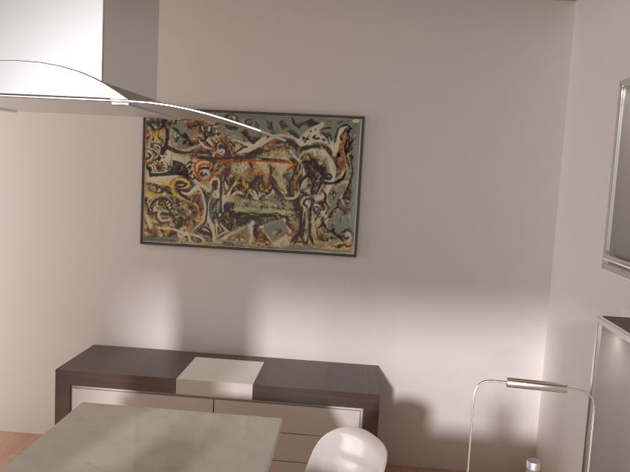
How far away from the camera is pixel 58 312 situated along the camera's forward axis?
3974 millimetres

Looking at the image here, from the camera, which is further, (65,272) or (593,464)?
(65,272)

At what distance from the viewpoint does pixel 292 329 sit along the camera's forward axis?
3.88m

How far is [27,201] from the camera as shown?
3.92m

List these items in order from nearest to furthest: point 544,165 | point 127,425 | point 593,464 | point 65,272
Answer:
point 593,464 < point 127,425 < point 544,165 < point 65,272

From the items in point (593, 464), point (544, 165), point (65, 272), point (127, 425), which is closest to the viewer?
point (593, 464)

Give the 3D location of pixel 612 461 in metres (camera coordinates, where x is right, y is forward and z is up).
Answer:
(0.88, 1.97, -0.67)

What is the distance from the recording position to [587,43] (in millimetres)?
3368

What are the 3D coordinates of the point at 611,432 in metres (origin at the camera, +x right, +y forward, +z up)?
(0.89, 1.99, -0.59)

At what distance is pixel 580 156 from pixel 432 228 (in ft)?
2.85

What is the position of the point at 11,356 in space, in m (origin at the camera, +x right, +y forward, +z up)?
(-1.87, 4.02, -0.74)

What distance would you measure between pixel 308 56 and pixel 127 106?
291cm

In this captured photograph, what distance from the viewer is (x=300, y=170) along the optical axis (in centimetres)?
377

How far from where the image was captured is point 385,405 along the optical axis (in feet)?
12.8

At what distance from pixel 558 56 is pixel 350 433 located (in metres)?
2.47

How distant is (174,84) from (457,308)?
208 cm

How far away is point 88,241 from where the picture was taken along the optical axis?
392cm

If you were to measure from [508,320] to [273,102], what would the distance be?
1.84m

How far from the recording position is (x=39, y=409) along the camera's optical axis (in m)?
4.04

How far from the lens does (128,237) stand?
390 cm

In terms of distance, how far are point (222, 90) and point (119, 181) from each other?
0.81 meters

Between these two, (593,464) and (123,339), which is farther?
(123,339)
